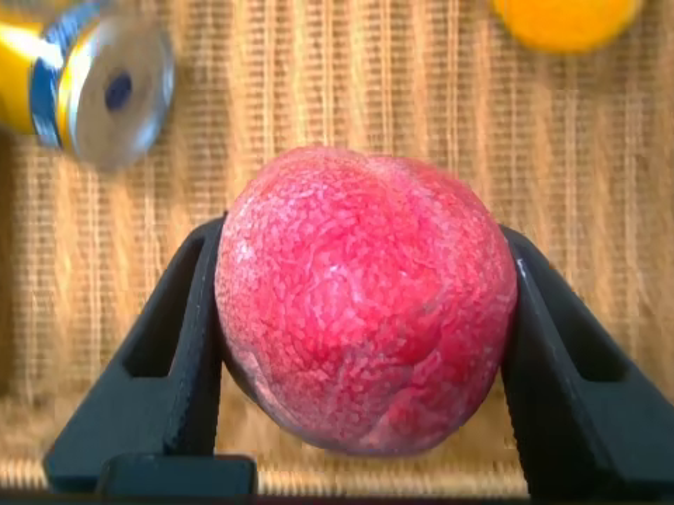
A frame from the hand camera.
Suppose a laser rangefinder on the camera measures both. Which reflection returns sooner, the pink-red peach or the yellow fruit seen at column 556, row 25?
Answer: The pink-red peach.
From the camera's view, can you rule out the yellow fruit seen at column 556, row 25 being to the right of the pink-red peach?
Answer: No.
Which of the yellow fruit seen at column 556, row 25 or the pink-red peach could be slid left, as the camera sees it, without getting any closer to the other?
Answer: The pink-red peach.
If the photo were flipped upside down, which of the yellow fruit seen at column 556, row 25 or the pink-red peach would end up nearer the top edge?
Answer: The pink-red peach.
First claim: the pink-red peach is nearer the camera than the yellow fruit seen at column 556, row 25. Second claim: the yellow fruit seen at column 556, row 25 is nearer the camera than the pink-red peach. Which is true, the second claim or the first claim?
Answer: The first claim.
